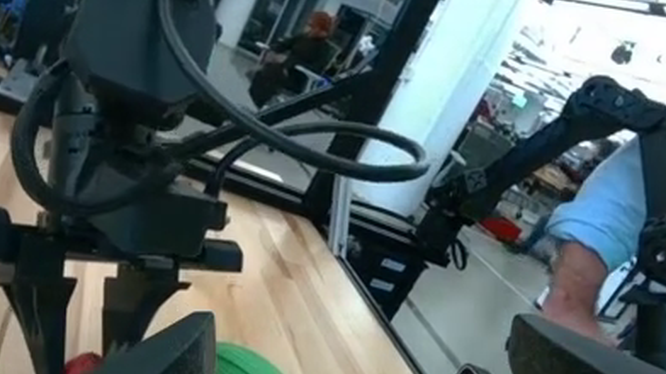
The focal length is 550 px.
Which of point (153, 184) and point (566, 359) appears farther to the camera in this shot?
point (153, 184)

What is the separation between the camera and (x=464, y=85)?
383.3 centimetres

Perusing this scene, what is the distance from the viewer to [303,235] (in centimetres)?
76.5

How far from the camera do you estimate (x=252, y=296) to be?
533mm

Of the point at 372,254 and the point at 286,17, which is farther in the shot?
the point at 286,17

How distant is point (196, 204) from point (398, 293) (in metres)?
0.71

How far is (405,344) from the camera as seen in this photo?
0.59 meters

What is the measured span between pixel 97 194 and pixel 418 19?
66.5cm

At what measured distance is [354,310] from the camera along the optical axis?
24.26 inches

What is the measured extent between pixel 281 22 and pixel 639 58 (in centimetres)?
266.1

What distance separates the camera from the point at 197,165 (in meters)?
0.77

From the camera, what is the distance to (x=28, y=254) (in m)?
0.24

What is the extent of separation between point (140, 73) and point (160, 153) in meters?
0.04

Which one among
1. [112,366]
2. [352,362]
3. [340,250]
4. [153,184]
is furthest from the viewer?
[340,250]

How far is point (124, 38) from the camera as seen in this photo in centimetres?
22.0

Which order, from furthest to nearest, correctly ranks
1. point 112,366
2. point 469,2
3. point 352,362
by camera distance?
point 469,2
point 352,362
point 112,366

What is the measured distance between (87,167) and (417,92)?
3.71m

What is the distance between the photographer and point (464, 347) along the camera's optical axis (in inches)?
108.76

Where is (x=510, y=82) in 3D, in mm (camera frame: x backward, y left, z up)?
(-4512, -1405, 819)

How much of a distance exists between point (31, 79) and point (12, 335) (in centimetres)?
51.3

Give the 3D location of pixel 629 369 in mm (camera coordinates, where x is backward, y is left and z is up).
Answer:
(-78, -43, -26)

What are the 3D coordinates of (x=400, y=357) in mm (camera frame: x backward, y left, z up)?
(-561, -69, -178)
